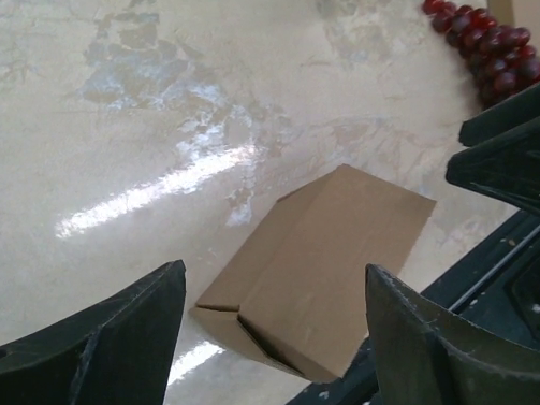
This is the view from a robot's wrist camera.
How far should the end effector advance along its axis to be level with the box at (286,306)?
0.019 m
